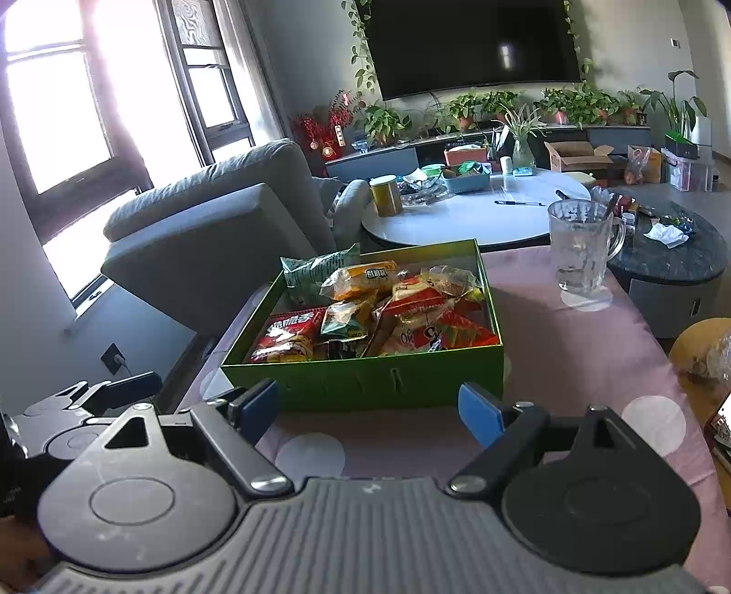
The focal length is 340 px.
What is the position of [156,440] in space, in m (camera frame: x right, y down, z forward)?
(-0.049, 0.031, 0.063)

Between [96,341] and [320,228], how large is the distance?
2.816 ft

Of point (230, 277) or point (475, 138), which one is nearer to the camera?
point (230, 277)

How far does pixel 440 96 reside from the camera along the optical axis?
2.114 metres

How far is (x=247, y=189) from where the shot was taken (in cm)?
58.3

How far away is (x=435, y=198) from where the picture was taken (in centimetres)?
105.7

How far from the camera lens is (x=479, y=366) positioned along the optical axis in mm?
260

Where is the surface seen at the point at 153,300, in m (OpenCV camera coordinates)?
(-0.596, -0.010, 0.804)

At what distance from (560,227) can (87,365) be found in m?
1.260

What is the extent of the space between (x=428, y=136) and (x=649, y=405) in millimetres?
2395

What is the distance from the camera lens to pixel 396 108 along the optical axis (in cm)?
219.7

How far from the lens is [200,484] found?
0.051m

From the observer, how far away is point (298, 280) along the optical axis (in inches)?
16.01

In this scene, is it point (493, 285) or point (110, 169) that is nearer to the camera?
point (493, 285)

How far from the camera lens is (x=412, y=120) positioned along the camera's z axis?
2205 mm

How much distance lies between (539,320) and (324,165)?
90.10 inches

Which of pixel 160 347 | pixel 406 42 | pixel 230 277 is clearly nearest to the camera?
pixel 230 277
